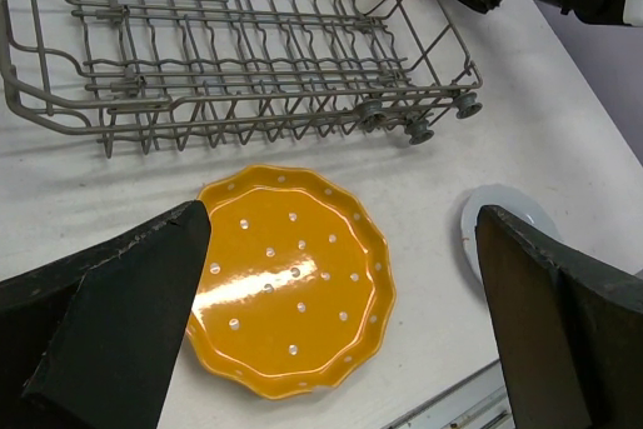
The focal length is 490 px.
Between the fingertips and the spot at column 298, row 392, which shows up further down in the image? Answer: the spot at column 298, row 392
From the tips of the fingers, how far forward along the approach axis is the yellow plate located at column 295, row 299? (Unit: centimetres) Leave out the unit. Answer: 8.8
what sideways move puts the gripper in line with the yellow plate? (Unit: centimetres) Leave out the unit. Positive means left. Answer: 4.7
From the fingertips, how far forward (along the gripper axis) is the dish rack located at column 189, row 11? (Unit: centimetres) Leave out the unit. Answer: 36.1
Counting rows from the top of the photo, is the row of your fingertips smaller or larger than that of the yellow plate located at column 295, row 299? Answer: smaller
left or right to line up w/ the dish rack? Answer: left
